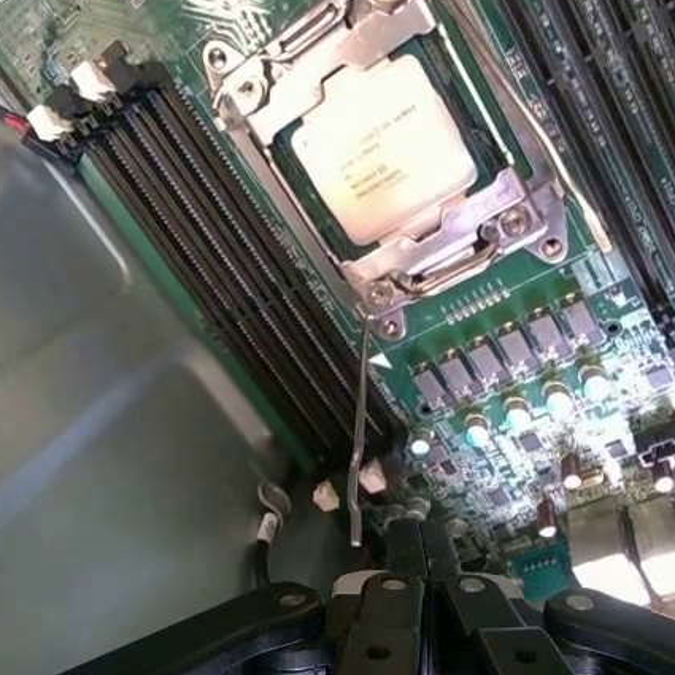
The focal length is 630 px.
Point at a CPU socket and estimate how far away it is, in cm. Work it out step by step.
Pixel: (366, 119)
Edges: (303, 16), (473, 276)
Apparent span = √((473 - 303)² + (276 - 16)²) = 311 px
Actual span ≈ 8.4 cm
Depth = focal length · actual span / apparent span = 630 · 8.4 / 311 = 17.0 cm
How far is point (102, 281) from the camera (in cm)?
19.9
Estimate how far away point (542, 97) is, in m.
0.17
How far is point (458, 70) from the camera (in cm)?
16.5
